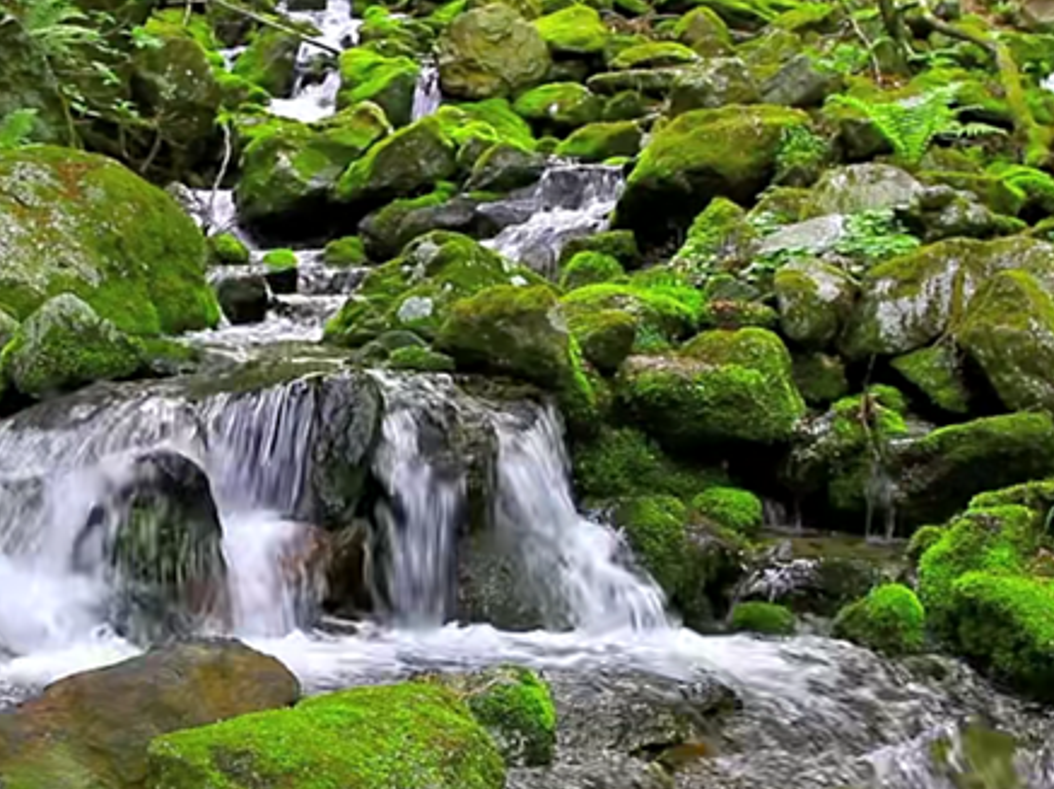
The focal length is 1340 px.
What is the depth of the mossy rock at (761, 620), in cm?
680.9
